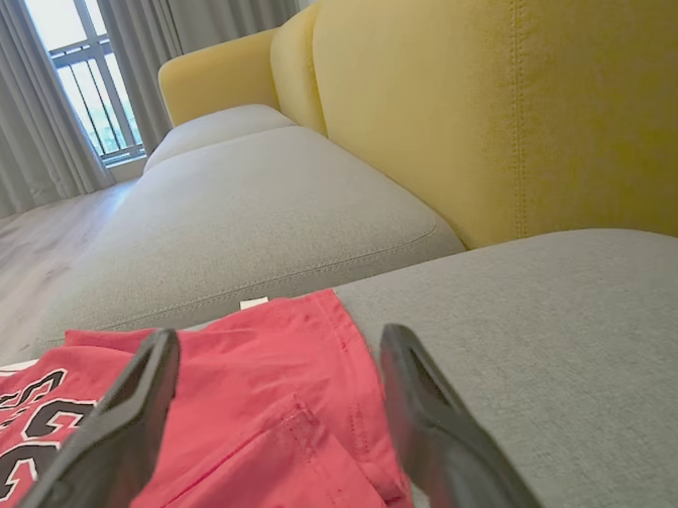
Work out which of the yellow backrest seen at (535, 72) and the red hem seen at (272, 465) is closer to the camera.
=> red hem
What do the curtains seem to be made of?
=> Fabric
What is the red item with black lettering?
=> A piece of clothing, likely a jersey
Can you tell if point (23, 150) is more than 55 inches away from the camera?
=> Yes.
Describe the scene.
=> A gripper is positioned over a red garment lying on a sofa with grey seat cushions and a yellow back. In the background, grey curtains hang beside a window with a railing outside, above a light-coloured floor.
